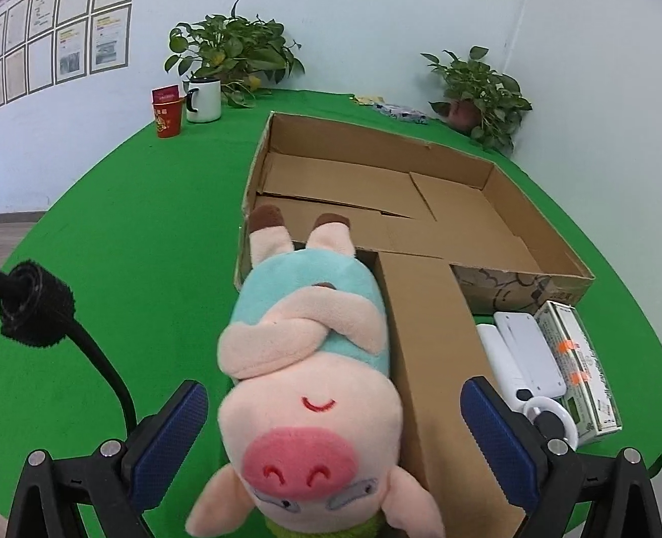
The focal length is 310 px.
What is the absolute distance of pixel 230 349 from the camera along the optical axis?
0.149 metres

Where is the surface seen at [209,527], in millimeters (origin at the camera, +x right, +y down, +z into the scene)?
(-58, 121, 99)

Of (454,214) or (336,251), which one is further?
(454,214)

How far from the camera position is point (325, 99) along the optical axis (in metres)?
1.112

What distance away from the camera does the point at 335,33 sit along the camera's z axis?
3.284 ft

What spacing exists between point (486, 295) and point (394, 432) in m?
0.224

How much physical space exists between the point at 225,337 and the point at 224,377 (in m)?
0.087

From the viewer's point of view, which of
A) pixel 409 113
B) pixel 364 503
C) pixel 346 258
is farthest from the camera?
pixel 409 113

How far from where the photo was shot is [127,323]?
0.773ft

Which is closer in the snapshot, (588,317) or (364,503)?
(364,503)

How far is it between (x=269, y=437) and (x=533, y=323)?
1.042ft

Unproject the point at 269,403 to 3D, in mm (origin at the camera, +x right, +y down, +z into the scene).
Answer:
(-26, 57, 120)

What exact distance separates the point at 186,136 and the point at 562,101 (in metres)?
1.263

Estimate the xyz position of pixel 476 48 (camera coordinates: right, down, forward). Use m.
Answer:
(0.619, -0.974, 0.975)

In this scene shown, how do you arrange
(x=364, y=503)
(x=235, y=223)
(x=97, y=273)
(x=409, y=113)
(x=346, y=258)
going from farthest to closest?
(x=409, y=113), (x=235, y=223), (x=97, y=273), (x=346, y=258), (x=364, y=503)

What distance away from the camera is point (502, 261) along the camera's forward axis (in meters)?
0.428

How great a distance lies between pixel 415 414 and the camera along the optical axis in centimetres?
14.3

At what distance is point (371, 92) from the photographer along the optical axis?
1180 millimetres

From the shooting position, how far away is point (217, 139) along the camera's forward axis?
596 mm

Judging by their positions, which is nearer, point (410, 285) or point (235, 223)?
point (410, 285)

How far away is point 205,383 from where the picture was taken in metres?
0.214

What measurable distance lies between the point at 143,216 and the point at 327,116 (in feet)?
2.269

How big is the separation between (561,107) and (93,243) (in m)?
1.401
